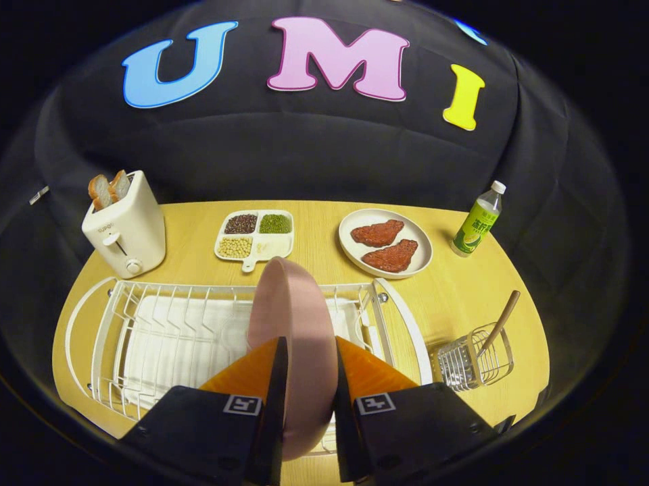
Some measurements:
Relative to the wooden table located at 466,297, how far back does the point at 409,192 sit? (Unit: millimetres) -> 308
Find the depth of the point at 481,231. (Unit: millimetres) -> 385
What is the depth value of the point at 241,363? (Unit: millimetres) -> 93
How far does the camera sit from the point at 339,330? (Unit: millimetres) -> 294
How far apart are the point at 476,187 and the wooden table located at 466,297 in real space, point to point? (Unit: millimetres) -> 610
